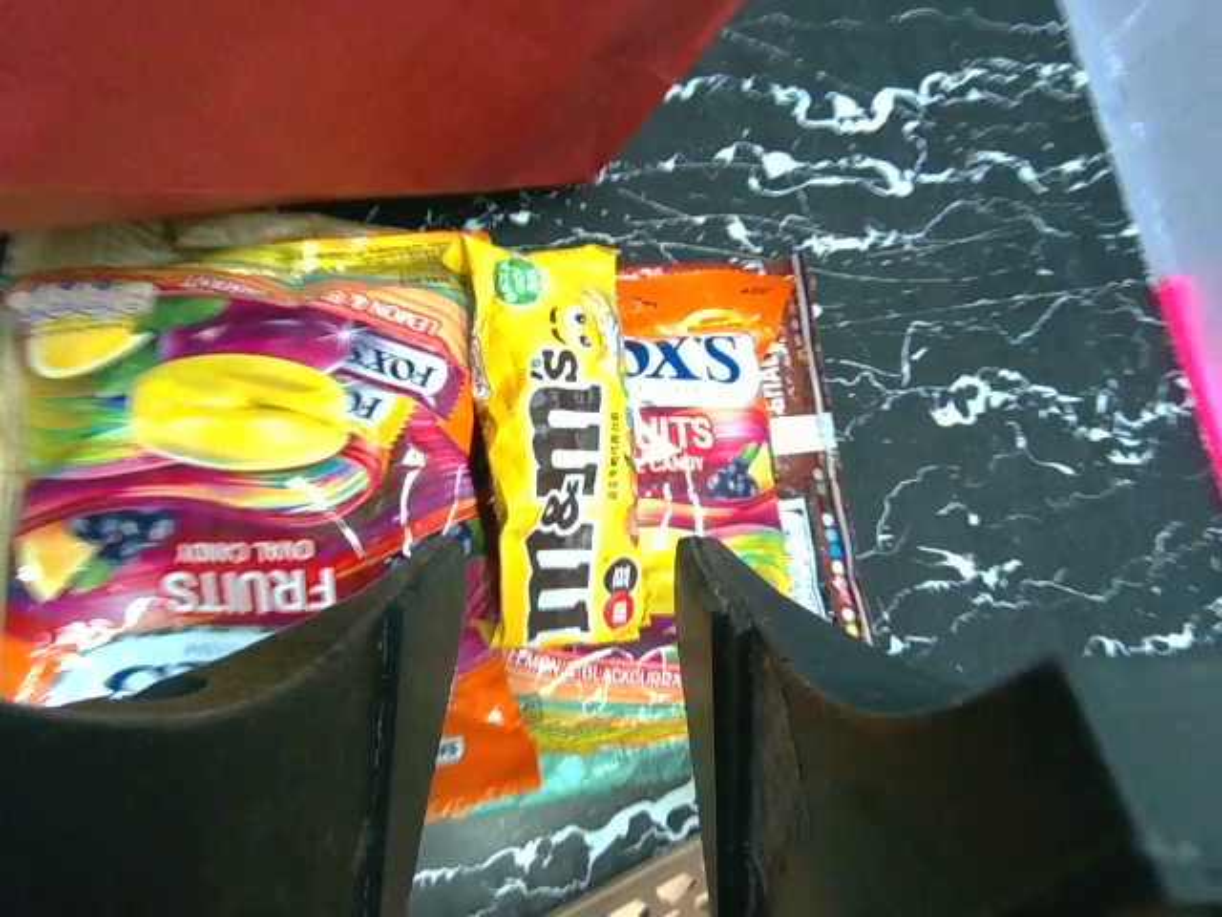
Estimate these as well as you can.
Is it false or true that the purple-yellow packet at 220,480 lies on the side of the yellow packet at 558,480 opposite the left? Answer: false
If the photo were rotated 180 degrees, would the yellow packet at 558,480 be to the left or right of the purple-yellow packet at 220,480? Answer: left
